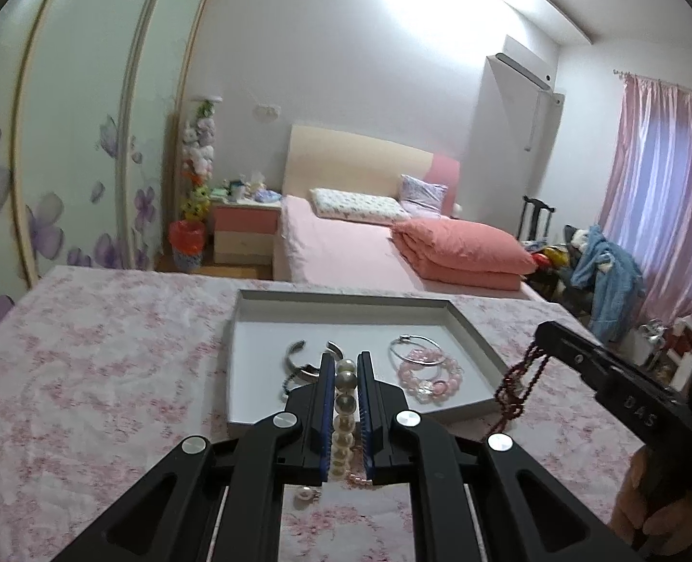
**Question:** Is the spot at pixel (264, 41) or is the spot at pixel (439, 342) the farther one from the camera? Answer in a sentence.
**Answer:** The spot at pixel (264, 41) is deeper.

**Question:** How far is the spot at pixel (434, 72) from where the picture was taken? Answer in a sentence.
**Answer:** The depth is 1966 mm.

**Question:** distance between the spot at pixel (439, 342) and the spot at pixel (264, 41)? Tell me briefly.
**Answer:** Approximately 2314 mm.

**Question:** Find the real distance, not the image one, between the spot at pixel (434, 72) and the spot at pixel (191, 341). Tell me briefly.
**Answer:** approx 2628 mm

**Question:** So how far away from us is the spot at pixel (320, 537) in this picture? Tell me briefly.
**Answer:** About 154 mm.

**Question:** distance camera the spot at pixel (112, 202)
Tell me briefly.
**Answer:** Somewhere near 1066 mm.

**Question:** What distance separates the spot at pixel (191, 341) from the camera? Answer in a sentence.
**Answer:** It's 308 mm away.

